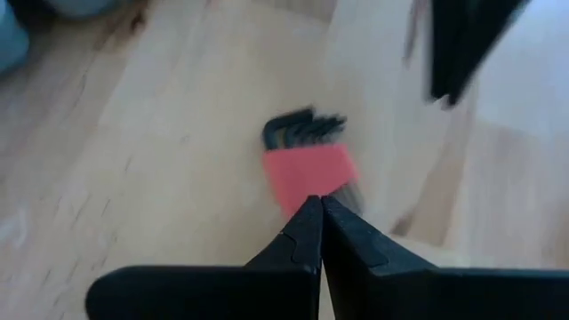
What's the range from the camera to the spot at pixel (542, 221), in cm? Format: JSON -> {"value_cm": 14.1}
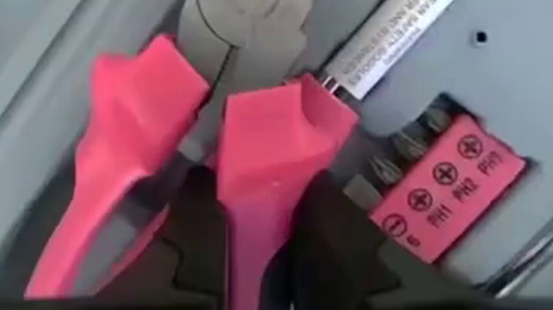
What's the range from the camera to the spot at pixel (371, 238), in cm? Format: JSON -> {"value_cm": 7.6}
